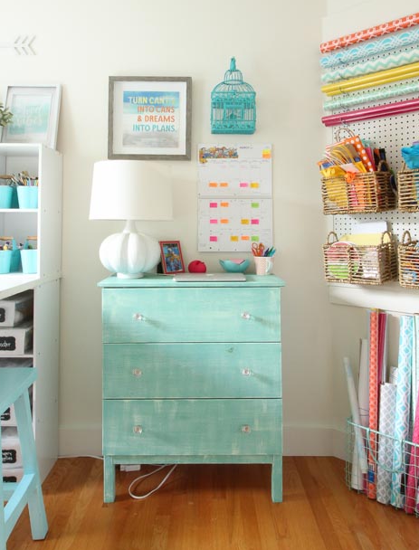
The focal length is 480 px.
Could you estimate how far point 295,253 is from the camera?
2.55 meters

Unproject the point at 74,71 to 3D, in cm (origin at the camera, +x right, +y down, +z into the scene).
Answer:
(-71, -108, 253)

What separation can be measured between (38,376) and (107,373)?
415mm

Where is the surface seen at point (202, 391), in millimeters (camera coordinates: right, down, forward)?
(-31, 501, 2059)

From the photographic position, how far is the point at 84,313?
255 cm

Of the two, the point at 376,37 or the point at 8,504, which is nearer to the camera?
the point at 8,504

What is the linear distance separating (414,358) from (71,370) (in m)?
1.70

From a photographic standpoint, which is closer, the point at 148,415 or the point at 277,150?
the point at 148,415

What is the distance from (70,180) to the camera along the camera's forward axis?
2.54 metres

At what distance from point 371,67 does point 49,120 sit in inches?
64.4

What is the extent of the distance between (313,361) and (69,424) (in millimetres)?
1354

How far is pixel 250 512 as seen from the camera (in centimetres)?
203

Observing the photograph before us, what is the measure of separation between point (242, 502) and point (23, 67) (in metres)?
2.42

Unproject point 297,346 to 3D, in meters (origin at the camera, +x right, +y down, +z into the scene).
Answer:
(0.47, 0.39, 2.57)

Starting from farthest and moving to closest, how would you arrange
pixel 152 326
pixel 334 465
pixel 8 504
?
pixel 334 465 > pixel 152 326 > pixel 8 504

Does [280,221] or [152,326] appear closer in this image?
[152,326]

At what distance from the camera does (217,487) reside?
2.25 m

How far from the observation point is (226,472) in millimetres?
2392

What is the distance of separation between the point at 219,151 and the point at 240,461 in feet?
5.04

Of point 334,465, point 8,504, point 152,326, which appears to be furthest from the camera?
point 334,465

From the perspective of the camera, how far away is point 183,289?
81.0 inches

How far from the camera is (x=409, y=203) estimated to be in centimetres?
205

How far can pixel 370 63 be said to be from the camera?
2.29 metres
